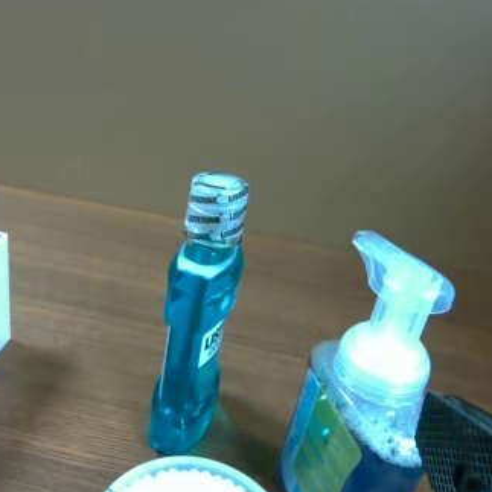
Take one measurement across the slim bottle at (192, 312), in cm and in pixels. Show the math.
Actual size ≈ 3.3 cm
Endpoints: (166, 308), (224, 319)
Apparent size = √((224 − 166)² + (319 − 308)²) = 59 px
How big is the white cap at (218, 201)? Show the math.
Actual size ≈ 3.6 cm
Endpoints: (211, 241), (223, 174)
Apparent size = √((223 − 211)² + (241 − 174)²) = 68 px
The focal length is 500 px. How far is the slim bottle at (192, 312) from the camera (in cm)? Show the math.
Distance from the camera = focal length × actual size ÷ apparent size = 500 × 3.3 ÷ 59 = 28.0 cm
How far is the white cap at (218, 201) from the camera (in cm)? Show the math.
Distance from the camera = focal length × actual size ÷ apparent size = 500 × 3.6 ÷ 68 = 26.5 cm
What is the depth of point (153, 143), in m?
0.605
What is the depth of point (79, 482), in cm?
28.6
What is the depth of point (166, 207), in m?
0.639
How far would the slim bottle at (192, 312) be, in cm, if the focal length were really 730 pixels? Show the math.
Distance from the camera = focal length × actual size ÷ apparent size = 730 × 3.3 ÷ 59 = 40.8 cm
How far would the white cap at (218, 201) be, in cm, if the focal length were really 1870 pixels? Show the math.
Distance from the camera = focal length × actual size ÷ apparent size = 1870 × 3.6 ÷ 68 = 99.0 cm
